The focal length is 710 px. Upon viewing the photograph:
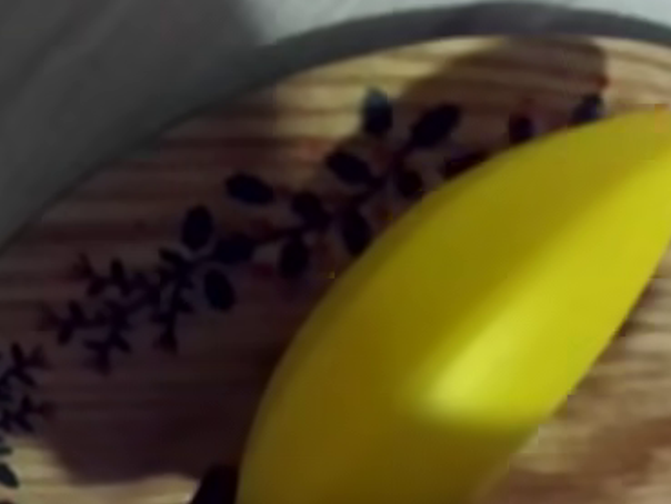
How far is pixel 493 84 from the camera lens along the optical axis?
110 mm

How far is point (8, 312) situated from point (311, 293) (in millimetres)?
55

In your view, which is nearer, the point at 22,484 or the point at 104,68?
the point at 104,68

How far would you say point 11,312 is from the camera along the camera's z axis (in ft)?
0.382

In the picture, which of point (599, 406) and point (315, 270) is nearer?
point (315, 270)

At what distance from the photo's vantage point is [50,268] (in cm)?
11.4

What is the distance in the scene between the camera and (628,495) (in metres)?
0.161

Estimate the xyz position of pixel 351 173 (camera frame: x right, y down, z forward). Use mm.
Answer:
(3, -13, 114)

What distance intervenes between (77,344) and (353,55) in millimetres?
71

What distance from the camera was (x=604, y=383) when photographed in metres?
0.144

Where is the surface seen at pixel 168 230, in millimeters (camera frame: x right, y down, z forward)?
(-28, -4, 114)

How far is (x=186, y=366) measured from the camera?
0.127 meters

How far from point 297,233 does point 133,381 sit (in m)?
0.043

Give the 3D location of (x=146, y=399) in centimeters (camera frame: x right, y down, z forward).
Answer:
(-3.6, 2.8, 12.9)

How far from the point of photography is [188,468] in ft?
0.453

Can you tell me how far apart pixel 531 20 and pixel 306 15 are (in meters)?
0.039

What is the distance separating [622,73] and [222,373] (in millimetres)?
90

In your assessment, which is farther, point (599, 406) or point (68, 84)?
point (599, 406)

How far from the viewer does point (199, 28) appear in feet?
0.357

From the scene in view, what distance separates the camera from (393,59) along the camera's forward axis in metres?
0.106

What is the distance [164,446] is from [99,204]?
53 mm
